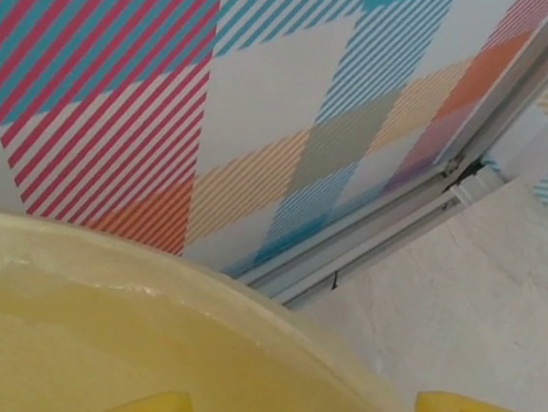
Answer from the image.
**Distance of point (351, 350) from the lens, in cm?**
43.1 cm

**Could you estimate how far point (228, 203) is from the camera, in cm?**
35.6 cm

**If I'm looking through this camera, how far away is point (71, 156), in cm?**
22.0 cm

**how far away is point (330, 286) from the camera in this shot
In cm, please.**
47.7 cm

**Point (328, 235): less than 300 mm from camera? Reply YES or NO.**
NO

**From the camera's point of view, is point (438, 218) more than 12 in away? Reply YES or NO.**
YES

